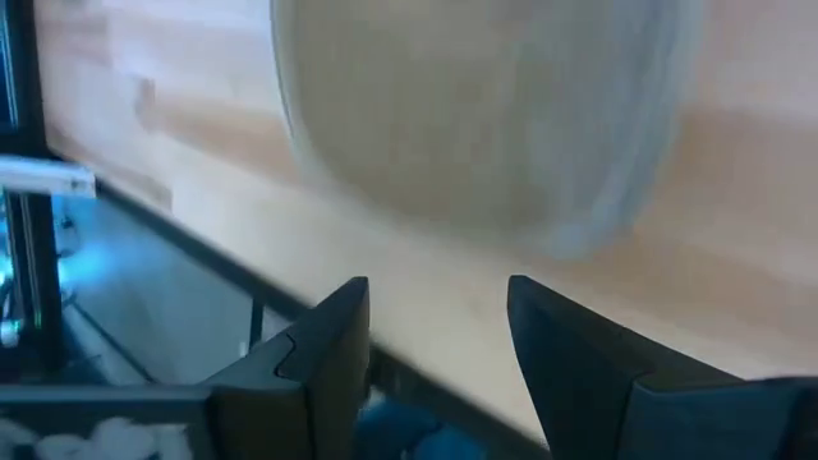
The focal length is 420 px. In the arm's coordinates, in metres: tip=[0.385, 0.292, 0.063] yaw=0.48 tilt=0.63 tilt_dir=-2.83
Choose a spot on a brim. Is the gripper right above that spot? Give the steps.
Brim: at (486, 115)
Where the gripper would land: (536, 243)
Gap right in the picture ≈ -0.025 m
Gap up in the picture ≈ 0.048 m
Picture right, in the arm's axes = (cos(yaw), sin(yaw)) = (cos(0.48), sin(0.48)) = (0.887, 0.462)
Picture up, in the arm's axes = (-sin(yaw), cos(yaw)) = (-0.462, 0.887)
Move = gap right * picture right + gap up * picture up = -0.025 * (0.887, 0.462) + 0.048 * (-0.462, 0.887) = (-0.044, 0.031) m
Target = tip + move = (0.385, 0.292) + (-0.044, 0.031) = (0.341, 0.323) m
Distance to move = sqrt((-0.044)^2 + 0.031^2) = 0.054 m
Lined up (within 0.02 m)? 0.054 >= 0.02, so no
